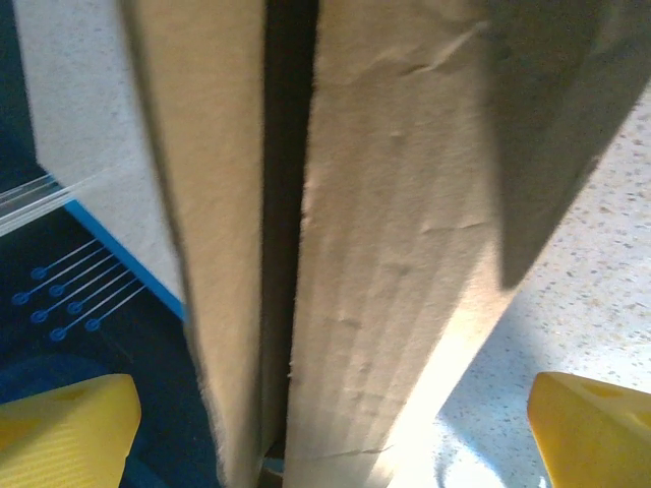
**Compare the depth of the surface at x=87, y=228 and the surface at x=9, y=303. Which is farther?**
The surface at x=87, y=228

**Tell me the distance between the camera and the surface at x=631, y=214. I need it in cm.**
Roughly 20.6 cm

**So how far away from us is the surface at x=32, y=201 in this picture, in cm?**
Roughly 59.6 cm

